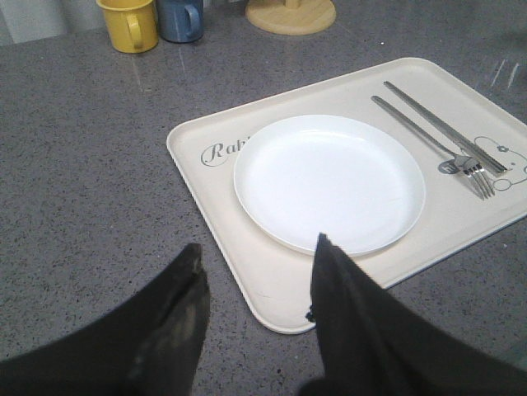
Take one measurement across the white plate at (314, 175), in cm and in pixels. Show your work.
Real size ~ 18.3 cm
Edges: (234, 182), (424, 186)
Size in the image = sqrt((424 - 234)**2 + (186 - 182)**2) = 190 px
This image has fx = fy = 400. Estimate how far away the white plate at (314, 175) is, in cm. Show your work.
Distance from the camera = focal length * real size / size in the image = 400 * 18.3 / 190 = 38.5 cm
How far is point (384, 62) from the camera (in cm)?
57.2
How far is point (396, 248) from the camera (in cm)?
35.8
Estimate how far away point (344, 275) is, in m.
0.098
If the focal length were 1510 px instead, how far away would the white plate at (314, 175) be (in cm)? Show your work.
Distance from the camera = focal length * real size / size in the image = 1510 * 18.3 / 190 = 145.4 cm
